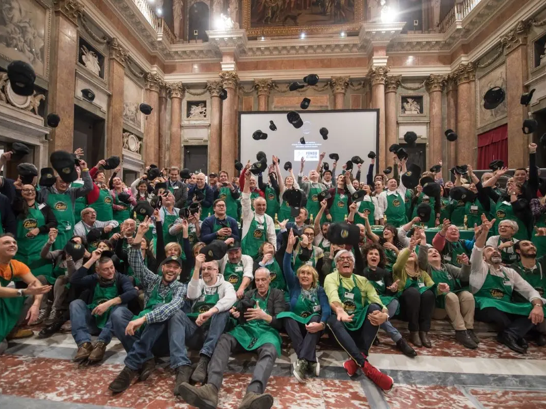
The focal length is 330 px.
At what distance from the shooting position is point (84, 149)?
12.0 meters

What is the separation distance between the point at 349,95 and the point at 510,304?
13662 mm

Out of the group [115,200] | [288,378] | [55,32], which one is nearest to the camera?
[288,378]

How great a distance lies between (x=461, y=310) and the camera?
439 cm

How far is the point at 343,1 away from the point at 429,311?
16.4 m

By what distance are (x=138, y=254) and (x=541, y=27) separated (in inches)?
545

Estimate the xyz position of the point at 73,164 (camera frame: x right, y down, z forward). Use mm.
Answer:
(-3035, -610, 4915)

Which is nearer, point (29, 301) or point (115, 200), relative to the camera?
point (29, 301)

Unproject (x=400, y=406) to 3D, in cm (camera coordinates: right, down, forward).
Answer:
(114, 180, 293)

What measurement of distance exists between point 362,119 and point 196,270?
39.5 ft

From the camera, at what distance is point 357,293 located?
3981mm

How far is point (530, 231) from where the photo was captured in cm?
541

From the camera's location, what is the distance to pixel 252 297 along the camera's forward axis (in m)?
4.16

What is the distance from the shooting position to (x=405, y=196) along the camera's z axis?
7850 mm

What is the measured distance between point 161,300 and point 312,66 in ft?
48.7

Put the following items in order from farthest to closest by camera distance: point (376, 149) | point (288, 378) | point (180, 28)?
point (180, 28) > point (376, 149) > point (288, 378)

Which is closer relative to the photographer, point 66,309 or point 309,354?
point 309,354

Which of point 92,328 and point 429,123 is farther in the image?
point 429,123

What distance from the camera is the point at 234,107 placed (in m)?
16.0

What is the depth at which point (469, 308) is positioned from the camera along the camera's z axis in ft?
14.2

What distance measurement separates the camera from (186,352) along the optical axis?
3.38 metres

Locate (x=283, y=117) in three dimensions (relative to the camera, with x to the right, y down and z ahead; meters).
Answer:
(0.45, -3.75, 14.05)

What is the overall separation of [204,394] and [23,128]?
908 centimetres
